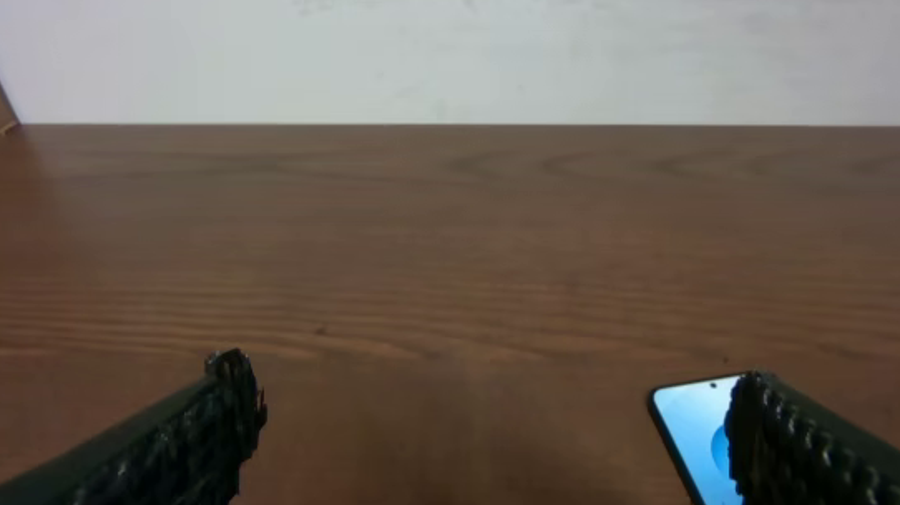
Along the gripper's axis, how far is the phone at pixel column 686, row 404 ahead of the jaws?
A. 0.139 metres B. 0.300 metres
A.

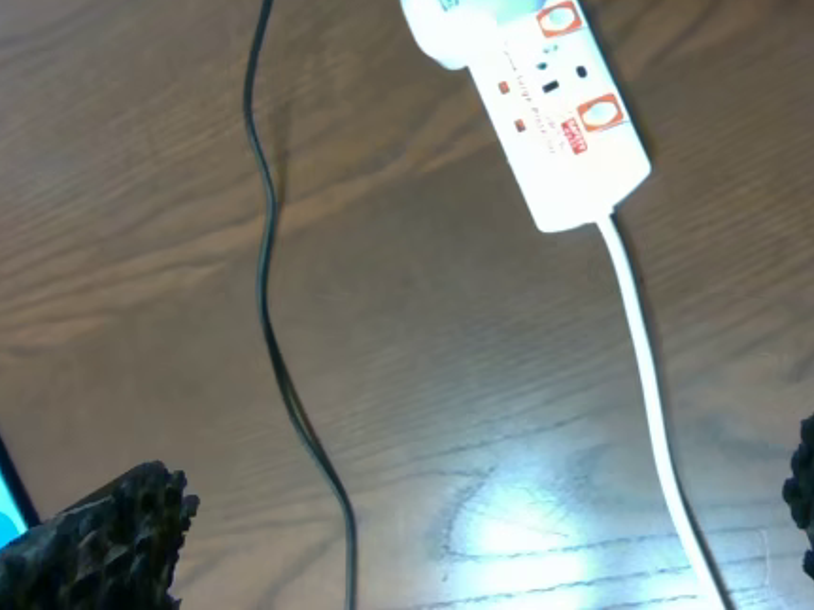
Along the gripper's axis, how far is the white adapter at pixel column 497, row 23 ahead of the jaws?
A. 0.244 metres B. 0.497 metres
A.

